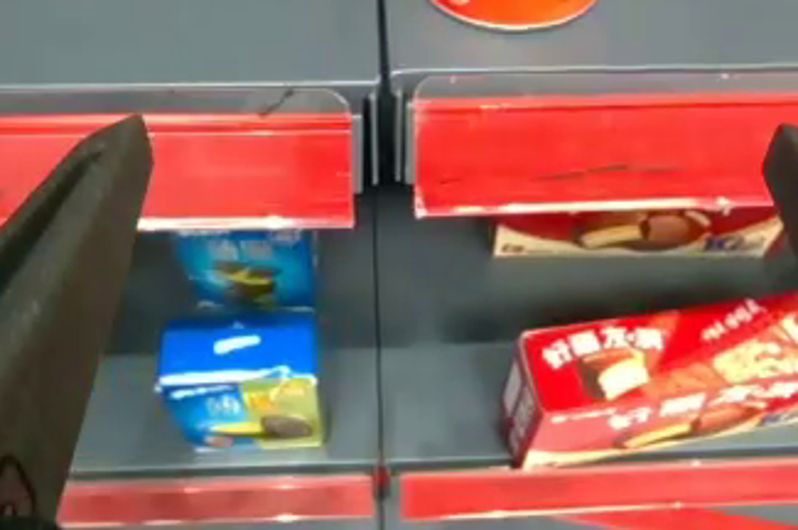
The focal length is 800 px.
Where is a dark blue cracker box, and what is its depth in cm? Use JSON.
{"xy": [239, 359], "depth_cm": 49.4}
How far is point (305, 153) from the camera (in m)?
0.257
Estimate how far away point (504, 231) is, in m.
0.647
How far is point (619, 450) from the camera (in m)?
0.567
